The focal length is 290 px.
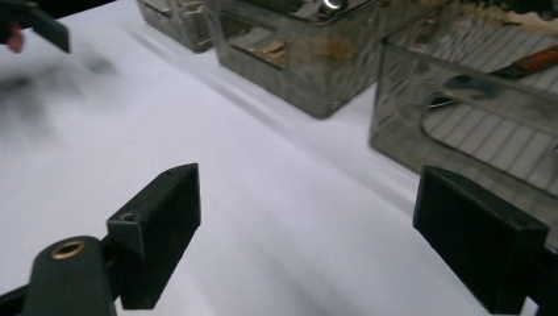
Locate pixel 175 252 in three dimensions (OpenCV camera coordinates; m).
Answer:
(-0.028, 0.026, 0.079)

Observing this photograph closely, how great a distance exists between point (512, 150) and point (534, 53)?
0.116 m

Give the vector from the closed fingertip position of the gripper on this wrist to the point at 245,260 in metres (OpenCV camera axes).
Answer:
(-0.027, 0.049, 0.044)

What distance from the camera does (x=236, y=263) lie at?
0.156 m

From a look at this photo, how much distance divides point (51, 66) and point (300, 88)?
32.5 cm

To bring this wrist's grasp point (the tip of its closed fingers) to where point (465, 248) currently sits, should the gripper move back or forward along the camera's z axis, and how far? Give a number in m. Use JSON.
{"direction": "back", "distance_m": 0.037}

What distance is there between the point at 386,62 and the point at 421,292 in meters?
0.120

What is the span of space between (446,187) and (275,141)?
147mm

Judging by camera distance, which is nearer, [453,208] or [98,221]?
[453,208]

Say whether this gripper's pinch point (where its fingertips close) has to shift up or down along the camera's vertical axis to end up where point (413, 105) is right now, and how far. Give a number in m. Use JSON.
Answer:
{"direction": "up", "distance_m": 0.035}

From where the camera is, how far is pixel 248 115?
0.242 meters

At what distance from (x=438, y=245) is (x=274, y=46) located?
7.27 inches

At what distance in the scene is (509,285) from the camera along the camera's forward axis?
0.064 meters

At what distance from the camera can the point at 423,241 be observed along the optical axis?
0.507 ft

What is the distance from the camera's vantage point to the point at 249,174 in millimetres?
198

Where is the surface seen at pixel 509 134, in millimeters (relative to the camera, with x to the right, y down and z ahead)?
(163, -16, 200)

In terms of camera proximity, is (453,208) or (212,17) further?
(212,17)

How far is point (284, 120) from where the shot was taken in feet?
0.763

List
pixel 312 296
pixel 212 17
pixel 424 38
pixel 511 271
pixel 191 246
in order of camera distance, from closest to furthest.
pixel 511 271 → pixel 312 296 → pixel 191 246 → pixel 424 38 → pixel 212 17

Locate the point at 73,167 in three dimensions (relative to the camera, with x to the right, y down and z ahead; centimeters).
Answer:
(-16.0, 0.8, 22.1)

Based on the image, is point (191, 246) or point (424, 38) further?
point (424, 38)

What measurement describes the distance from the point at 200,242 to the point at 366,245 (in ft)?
0.309

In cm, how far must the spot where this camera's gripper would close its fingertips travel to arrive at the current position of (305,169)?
8.4

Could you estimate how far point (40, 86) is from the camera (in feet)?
1.036

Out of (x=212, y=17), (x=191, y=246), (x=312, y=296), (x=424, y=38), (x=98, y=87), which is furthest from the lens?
(x=98, y=87)

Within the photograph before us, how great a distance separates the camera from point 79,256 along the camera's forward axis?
56 millimetres

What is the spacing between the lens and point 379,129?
7.41 inches
